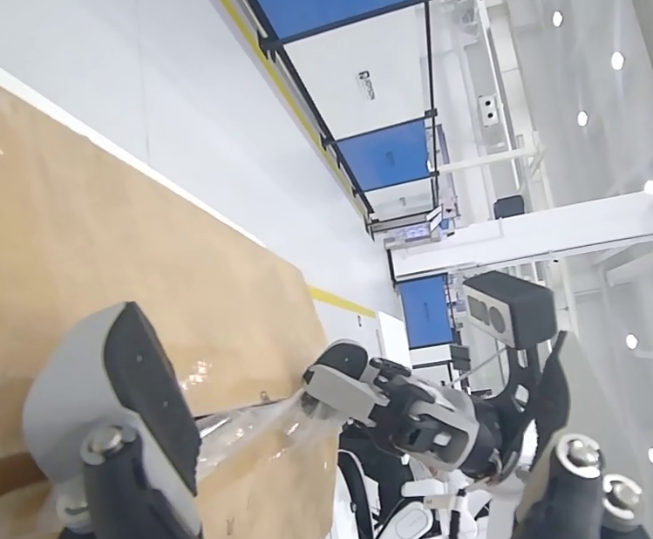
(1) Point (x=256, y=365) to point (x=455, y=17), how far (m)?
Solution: 6.841m
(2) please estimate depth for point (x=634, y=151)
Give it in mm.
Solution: 5325mm
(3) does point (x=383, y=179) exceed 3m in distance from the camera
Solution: yes
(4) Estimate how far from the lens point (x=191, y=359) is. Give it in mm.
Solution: 184mm
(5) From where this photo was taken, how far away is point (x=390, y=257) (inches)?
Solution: 251.7in
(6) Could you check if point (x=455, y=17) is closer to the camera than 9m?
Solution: yes
